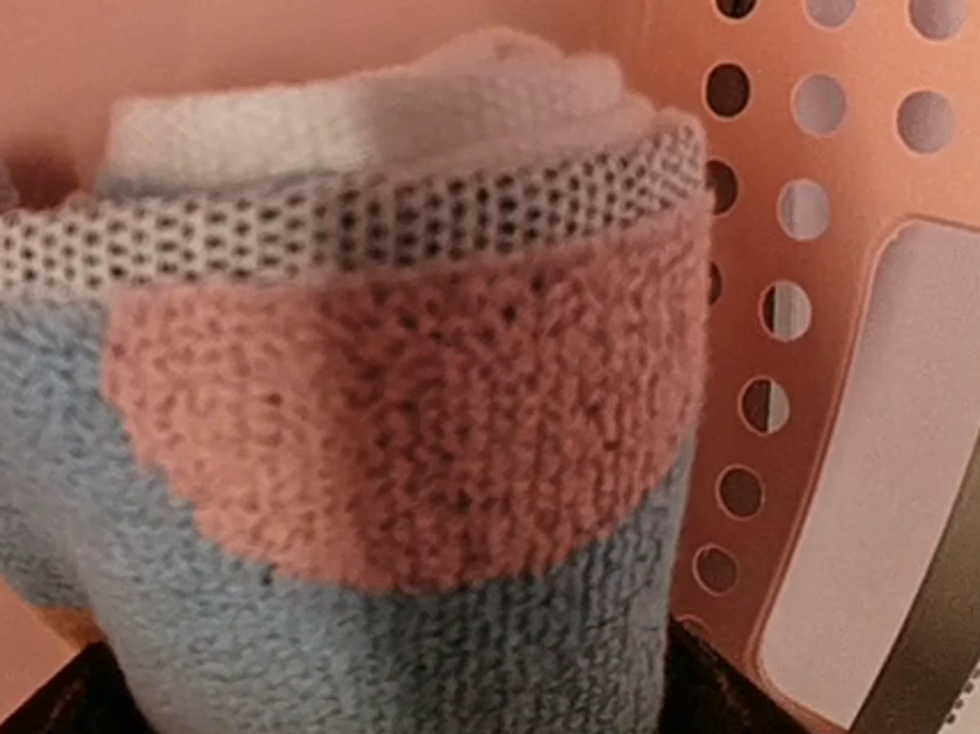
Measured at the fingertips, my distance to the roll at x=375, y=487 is 0.054 m.
